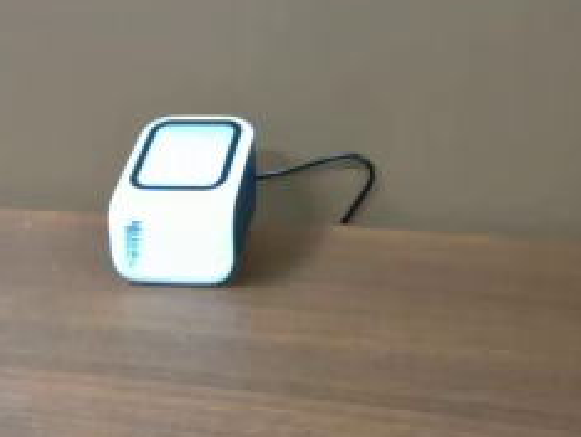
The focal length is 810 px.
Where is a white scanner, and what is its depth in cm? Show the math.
Position in the image: (184, 192)
Edges: (110, 201), (254, 201)
Size in pixels = 254 − 110 = 144 px
Real size ≈ 10.0 cm
Distance from the camera = focal length × real size ÷ size in pixels = 810 × 10.0 ÷ 144 = 56.2 cm
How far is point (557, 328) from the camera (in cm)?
50.1
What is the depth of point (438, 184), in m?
0.65
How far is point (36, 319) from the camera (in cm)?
53.3
